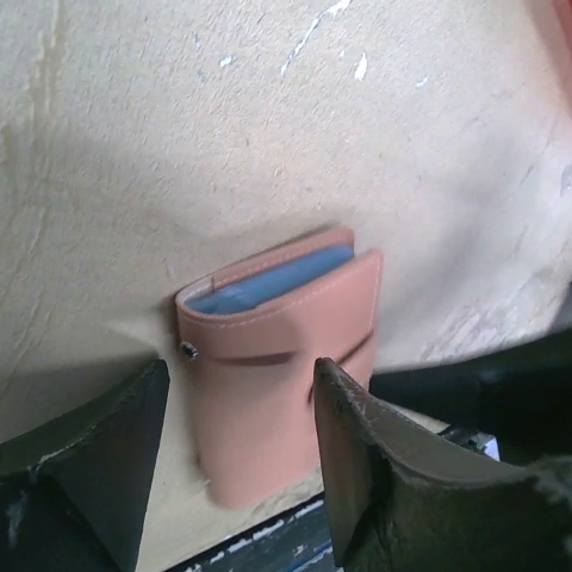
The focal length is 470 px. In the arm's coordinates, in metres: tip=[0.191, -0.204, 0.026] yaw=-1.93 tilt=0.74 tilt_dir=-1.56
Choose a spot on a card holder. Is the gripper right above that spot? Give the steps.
Card holder: pixel (249, 358)
Spot straight below the gripper: (238, 368)
Error right in the picture ≈ 0.002 m
Error up in the picture ≈ 0.006 m
Picture right, in the arm's axes = (cos(yaw), sin(yaw)) = (cos(-1.93), sin(-1.93)) = (-0.352, -0.936)
Picture up, in the arm's axes = (-sin(yaw), cos(yaw)) = (0.936, -0.352)
Move = error right × picture right + error up × picture up = 0.002 × (-0.352, -0.936) + 0.006 × (0.936, -0.352) = (0.005, -0.004) m
Target = tip + move = (0.191, -0.204) + (0.005, -0.004) = (0.196, -0.208) m
Distance to move = √(0.005² + (-0.004)²) = 0.006 m
Lined up (within 0.02 m)? 0.006 < 0.02, so yes
